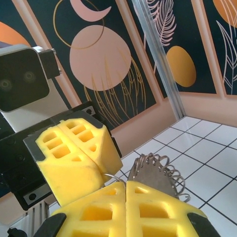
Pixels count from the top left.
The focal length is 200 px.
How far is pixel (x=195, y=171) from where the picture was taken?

~22.7 inches.

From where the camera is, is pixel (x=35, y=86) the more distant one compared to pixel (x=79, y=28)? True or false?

False.

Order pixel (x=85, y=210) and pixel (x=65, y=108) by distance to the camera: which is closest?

Pixel (x=85, y=210).

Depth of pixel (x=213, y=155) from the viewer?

~23.6 inches.

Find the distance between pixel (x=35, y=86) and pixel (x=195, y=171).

~21.5 inches.

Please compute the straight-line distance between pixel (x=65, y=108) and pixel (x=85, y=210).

~5.0 inches.

